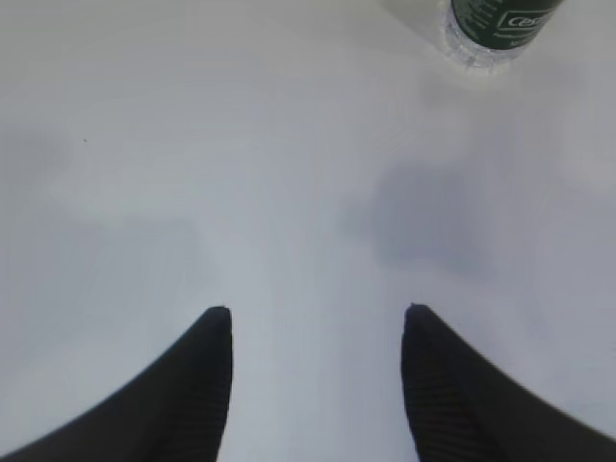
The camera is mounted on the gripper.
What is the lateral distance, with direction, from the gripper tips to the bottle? I'd say 10.7 centimetres to the right.
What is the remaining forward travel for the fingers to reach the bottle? The bottle is 21.4 centimetres ahead.
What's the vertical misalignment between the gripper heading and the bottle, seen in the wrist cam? Jog 7.2 centimetres up.
